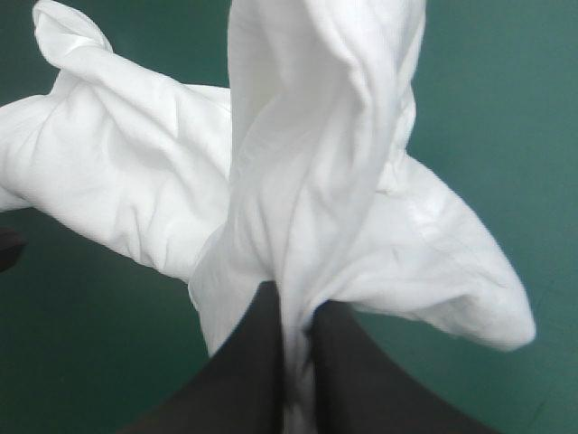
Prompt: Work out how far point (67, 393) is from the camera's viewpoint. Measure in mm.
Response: It's roughly 339 millimetres from the lens.

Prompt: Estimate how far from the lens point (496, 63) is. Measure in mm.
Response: The camera is 248 millimetres from point (496, 63).

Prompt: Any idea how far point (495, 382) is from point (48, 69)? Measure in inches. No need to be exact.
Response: Approximately 15 inches.

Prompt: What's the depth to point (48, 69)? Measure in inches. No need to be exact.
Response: Close to 14 inches.

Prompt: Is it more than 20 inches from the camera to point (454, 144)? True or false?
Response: false

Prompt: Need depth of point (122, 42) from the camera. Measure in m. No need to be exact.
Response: It's 0.34 metres away.

